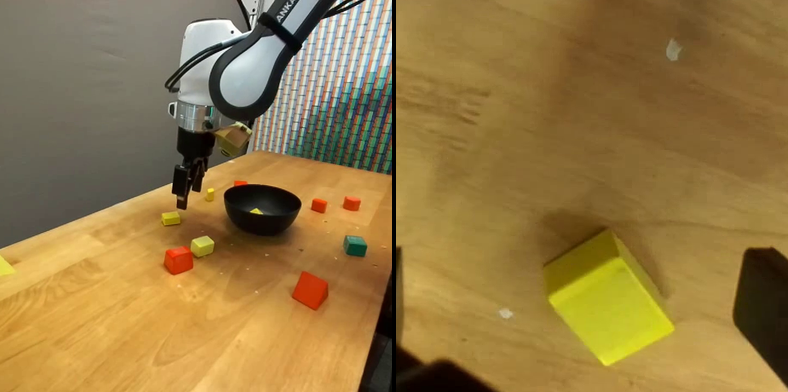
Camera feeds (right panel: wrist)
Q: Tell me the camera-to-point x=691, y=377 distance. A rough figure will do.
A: 252 mm.
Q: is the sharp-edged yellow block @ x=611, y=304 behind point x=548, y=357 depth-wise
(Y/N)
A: N.
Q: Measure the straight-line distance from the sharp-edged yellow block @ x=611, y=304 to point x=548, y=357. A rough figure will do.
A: 47 mm.
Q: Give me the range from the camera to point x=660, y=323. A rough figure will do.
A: 214 mm.
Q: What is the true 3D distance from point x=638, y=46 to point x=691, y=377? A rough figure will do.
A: 131 mm.
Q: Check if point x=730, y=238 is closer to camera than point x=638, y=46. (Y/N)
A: N.
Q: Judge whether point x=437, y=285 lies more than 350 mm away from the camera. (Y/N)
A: N.
